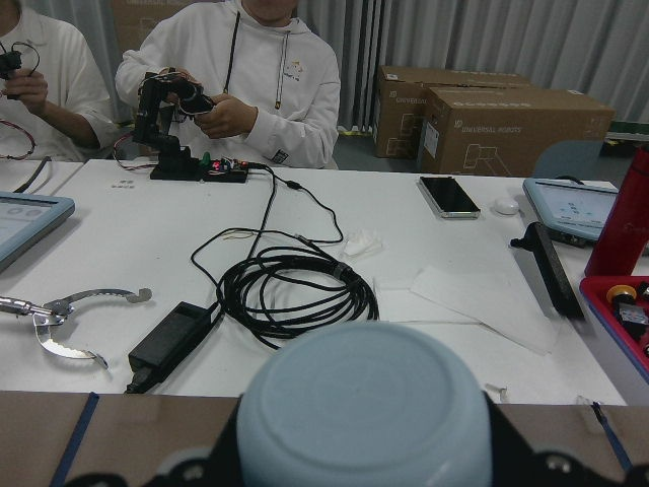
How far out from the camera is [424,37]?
9.996 feet

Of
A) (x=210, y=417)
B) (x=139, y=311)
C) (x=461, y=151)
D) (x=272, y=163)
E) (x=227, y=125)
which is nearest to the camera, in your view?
(x=210, y=417)

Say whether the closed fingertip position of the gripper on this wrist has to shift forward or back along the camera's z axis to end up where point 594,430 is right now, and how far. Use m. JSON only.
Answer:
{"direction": "forward", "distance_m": 0.275}

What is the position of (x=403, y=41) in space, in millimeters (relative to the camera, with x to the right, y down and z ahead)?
(496, -1312, 3056)

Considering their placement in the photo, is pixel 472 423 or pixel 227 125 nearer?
pixel 472 423

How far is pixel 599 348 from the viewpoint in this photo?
2.087 ft

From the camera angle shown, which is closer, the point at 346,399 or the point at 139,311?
the point at 346,399

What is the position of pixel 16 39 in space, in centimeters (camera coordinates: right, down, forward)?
(-80.6, -53.2, 121.7)

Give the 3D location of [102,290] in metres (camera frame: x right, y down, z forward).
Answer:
(-0.314, 0.066, 0.663)

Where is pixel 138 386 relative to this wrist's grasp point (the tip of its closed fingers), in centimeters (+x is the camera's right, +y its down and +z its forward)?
(-22.1, 10.1, 36.4)

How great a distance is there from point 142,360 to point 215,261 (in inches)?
9.54

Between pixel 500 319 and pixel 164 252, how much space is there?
53.1cm

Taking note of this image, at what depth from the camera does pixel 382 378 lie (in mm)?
117

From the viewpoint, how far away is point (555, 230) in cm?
84.6

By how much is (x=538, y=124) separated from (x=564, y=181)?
1683 mm

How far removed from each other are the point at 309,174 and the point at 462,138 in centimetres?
167.2

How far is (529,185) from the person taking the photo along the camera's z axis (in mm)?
977

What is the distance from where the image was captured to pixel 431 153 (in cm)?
268.9

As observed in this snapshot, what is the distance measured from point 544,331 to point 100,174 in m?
0.893

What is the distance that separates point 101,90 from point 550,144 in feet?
7.286

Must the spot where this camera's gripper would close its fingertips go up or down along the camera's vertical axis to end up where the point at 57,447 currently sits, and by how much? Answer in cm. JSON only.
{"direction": "down", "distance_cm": 11.5}

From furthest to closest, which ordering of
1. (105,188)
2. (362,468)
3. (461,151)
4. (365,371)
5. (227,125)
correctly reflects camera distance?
(461,151) > (227,125) > (105,188) > (365,371) > (362,468)

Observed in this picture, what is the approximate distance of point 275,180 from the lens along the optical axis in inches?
39.73

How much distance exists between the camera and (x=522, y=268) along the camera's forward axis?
78.3cm

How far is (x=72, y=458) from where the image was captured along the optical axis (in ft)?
1.279

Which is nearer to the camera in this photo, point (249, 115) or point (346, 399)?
point (346, 399)

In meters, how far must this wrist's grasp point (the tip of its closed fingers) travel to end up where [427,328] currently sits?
0.513
